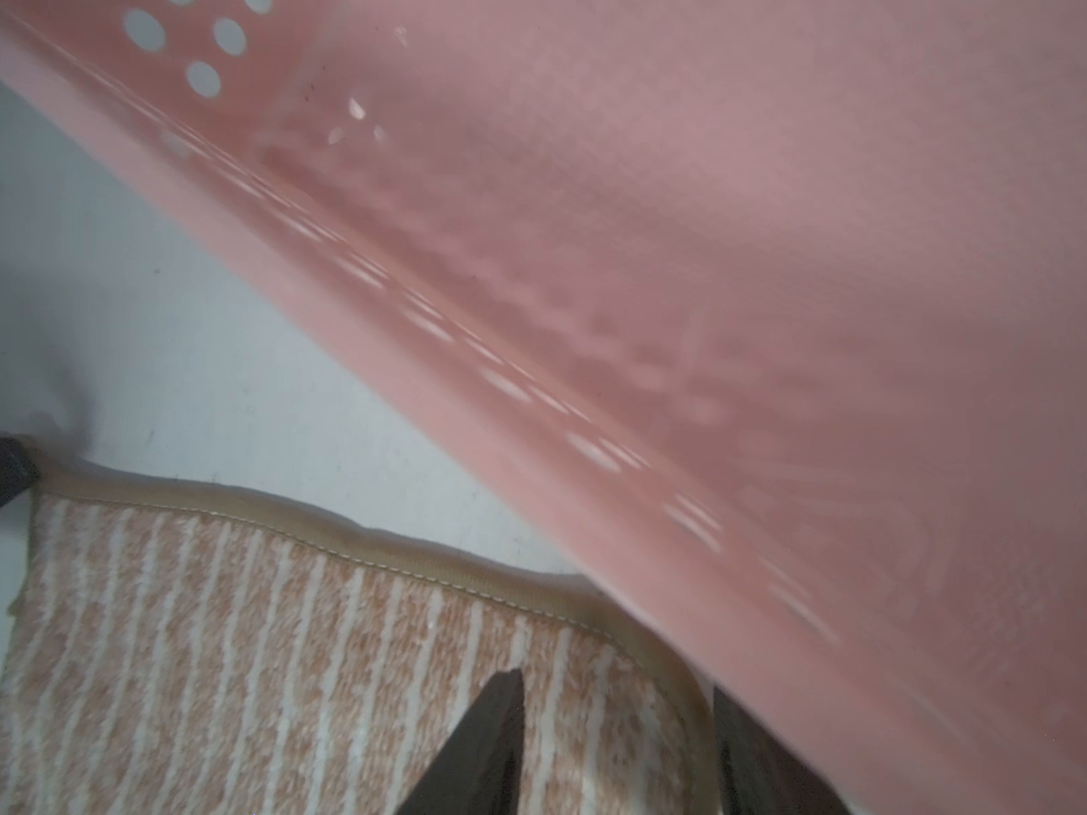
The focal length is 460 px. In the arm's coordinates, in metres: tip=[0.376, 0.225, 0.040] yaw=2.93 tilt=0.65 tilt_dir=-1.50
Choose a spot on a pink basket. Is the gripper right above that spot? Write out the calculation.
Pink basket: at (768, 273)
Going straight down, the gripper lands at: (603, 640)
Gap right in the picture ≈ 0.046 m
Gap up in the picture ≈ 0.091 m
Picture right, in the arm's axes = (cos(yaw), sin(yaw)) = (cos(2.93), sin(2.93)) = (-0.978, 0.210)
Picture up, in the arm's axes = (-sin(yaw), cos(yaw)) = (-0.210, -0.978)
Move = gap right × picture right + gap up × picture up = 0.046 × (-0.978, 0.210) + 0.091 × (-0.210, -0.978) = (-0.064, -0.079) m
Target = tip + move = (0.376, 0.225) + (-0.064, -0.079) = (0.312, 0.146) m
Distance to move = √((-0.064)² + (-0.079)²) = 0.102 m
Lined up (within 0.02 m)? 0.102 ≥ 0.02, so no
